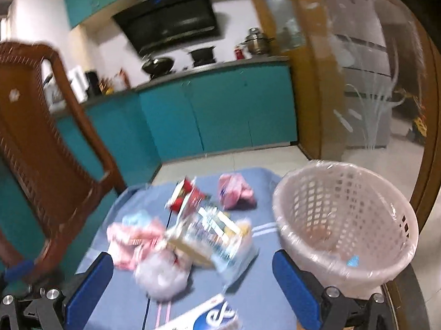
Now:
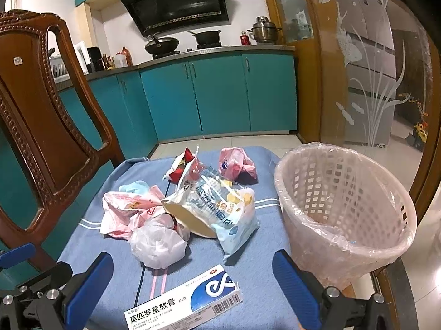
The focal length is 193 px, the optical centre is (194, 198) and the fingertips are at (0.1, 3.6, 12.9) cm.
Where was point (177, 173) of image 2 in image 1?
[177, 205]
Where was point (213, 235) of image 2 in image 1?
[212, 267]
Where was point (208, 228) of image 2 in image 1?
[207, 261]
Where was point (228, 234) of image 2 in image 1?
[227, 265]
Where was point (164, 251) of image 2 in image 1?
[167, 282]
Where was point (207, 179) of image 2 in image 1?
[204, 213]
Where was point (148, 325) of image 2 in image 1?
out of view
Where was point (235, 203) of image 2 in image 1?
[232, 236]
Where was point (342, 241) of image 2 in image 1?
[340, 265]
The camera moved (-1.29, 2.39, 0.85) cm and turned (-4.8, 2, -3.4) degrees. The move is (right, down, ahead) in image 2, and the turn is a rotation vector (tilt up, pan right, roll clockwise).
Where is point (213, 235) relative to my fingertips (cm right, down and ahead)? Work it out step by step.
In image 1: (212, 267)
Lens distortion: too large to triangulate
Depth by eye ≈ 27.2 cm
Right of the camera = (x - centre x) × depth / focal length = (213 - 194) × 27.2 / 193 = 2.7 cm
Down from the camera = (y - centre y) × depth / focal length = (235 - 198) × 27.2 / 193 = 5.2 cm
Offset = (right, down, depth) - fingertips = (2.7, 5.2, 27.2) - (0.1, 3.6, 12.9) = (2.6, 1.6, 14.3) cm
If I closed now, would that point be between the fingertips? no
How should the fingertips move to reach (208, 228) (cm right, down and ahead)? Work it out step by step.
In image 1: (207, 261)
Lens distortion: too large to triangulate
Depth by eye ≈ 26.5 cm
Right of the camera = (x - centre x) × depth / focal length = (208 - 194) × 26.5 / 193 = 1.9 cm
Down from the camera = (y - centre y) × depth / focal length = (228 - 198) × 26.5 / 193 = 4.1 cm
Offset = (right, down, depth) - fingertips = (1.9, 4.1, 26.5) - (0.1, 3.6, 12.9) = (1.8, 0.5, 13.6) cm
If I closed now, would that point be between the fingertips? no
